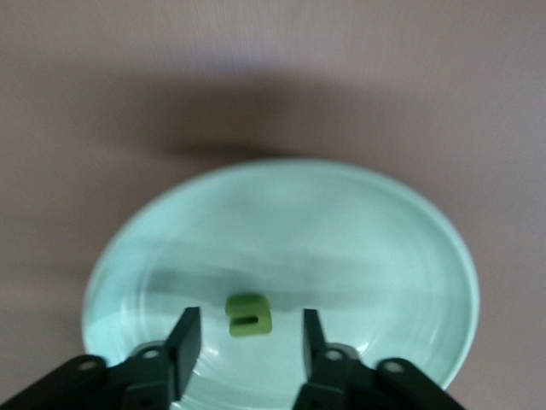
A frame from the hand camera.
Less than 10 cm from the camera: is that where the green plate at column 281, row 248 is? Return JSON.
Answer: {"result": false}
What depth would a depth sensor at the camera report for the spot at pixel column 531, row 157 (centimeters)? No need to be exact. Return JSON.
Answer: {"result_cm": 17}
What's the camera-distance offset of the spot at pixel column 487, row 360 beyond the spot at pixel column 280, row 96 (centimeters)? No need to be exact. Return JSON.
Answer: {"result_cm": 7}
Next: the spot at pixel column 71, row 350 or the spot at pixel column 349, row 155, which is closer to the camera? Return JSON.
Answer: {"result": "spot at pixel column 349, row 155"}
Depth to the spot at pixel column 390, row 111, please. Use centimeters. No need to be exact. Return JSON.
Answer: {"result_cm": 15}
Work out how far the spot at pixel column 13, row 291 is from the camera's viewpoint. Use centimeters. No need to be exact. Return JSON.
Answer: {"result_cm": 18}
